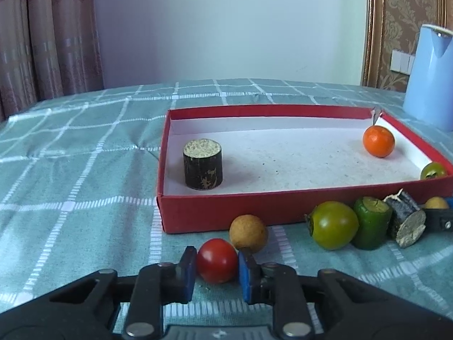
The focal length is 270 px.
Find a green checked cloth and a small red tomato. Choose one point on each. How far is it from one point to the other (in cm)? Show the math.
Green checked cloth: pixel (52, 201), depth ≈ 22.4 cm
Small red tomato: pixel (217, 259), depth ≈ 14.2 cm
Difference across the image ≈ 16.4 cm
Depth difference = 22.4 - 14.2 = 8.2 cm
Total distance = sqrt(difference across the image^2 + depth difference^2) = sqrt(16.4^2 + 8.2^2) = 18.3 cm
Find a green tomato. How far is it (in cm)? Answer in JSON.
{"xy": [333, 223], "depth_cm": 16.8}
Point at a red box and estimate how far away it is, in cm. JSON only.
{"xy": [303, 136], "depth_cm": 33.6}
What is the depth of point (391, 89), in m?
0.926
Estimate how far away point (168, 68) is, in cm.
115.2
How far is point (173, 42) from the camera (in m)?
1.077
